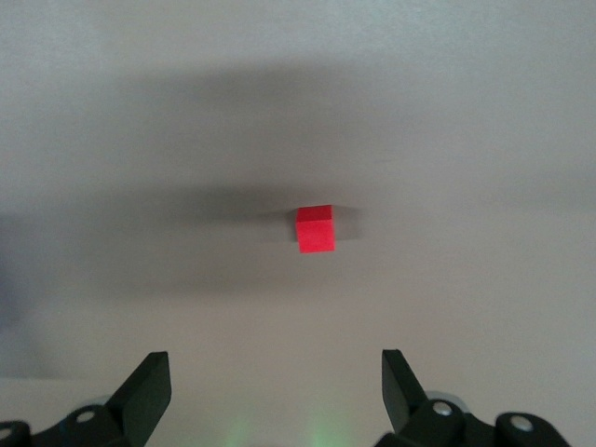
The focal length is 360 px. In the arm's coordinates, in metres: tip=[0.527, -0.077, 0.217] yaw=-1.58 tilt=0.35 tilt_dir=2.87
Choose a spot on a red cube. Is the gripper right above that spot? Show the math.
Red cube: at (315, 228)
Where the gripper would land: (307, 186)
Gap right in the image ~ 0.009 m
Gap up in the image ~ -0.031 m
Image right, in the arm's axes = (cos(yaw), sin(yaw)) = (cos(-1.58), sin(-1.58)) = (-0.009, -1.000)
Image up, in the arm's axes = (-sin(yaw), cos(yaw)) = (1.000, -0.009)
Move = gap right * image right + gap up * image up = 0.009 * (-0.009, -1.000) + (-0.031) * (1.000, -0.009) = (-0.031, -0.009) m
Goal = tip + move = (0.527, -0.077) + (-0.031, -0.009) = (0.496, -0.086) m
Distance to move = sqrt((-0.031)**2 + (-0.009)**2) = 0.032 m
Lined up (within 0.02 m)? 0.032 >= 0.02, so no
